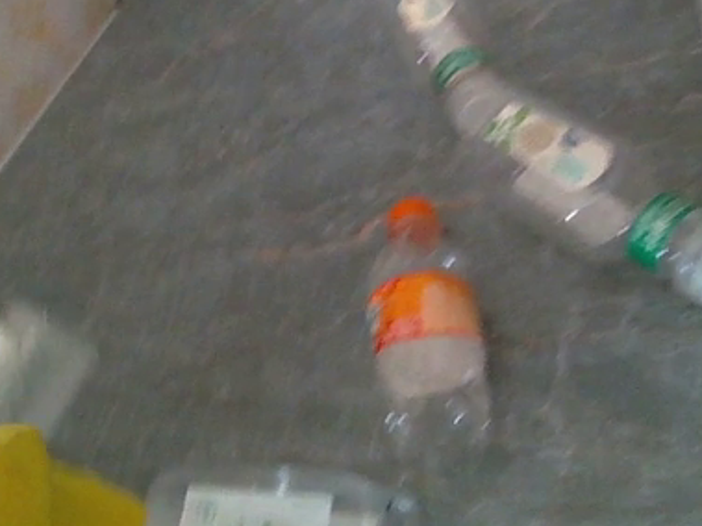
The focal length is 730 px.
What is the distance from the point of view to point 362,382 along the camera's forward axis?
43.4cm

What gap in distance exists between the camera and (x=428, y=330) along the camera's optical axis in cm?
36.6

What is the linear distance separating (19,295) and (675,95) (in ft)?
1.75

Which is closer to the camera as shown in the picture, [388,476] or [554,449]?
[554,449]

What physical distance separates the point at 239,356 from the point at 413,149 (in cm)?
18.2

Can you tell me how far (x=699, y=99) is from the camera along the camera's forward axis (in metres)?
0.41

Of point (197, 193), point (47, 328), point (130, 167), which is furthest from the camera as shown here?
point (130, 167)

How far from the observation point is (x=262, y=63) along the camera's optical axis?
2.084ft

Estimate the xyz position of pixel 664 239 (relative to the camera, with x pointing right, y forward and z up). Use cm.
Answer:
(15.1, 33.8, 1.1)

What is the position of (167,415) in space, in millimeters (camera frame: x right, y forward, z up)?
(-118, 492, -98)

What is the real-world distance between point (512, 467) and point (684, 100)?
240 mm

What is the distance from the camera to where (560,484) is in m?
0.35

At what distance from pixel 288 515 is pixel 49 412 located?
146 millimetres

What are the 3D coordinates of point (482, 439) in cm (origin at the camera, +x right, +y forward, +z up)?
(6.9, 38.4, -9.2)

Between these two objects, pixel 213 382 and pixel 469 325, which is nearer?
pixel 469 325

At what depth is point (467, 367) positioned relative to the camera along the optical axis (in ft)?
1.18

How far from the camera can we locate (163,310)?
54.0cm

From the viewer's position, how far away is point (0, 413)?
23.7 cm

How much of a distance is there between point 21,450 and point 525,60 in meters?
0.46

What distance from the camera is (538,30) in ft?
1.65

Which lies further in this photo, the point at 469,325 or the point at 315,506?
the point at 469,325

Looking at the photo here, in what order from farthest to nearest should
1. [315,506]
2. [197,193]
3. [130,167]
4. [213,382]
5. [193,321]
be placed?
[130,167]
[197,193]
[193,321]
[213,382]
[315,506]

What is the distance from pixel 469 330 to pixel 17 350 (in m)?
0.21
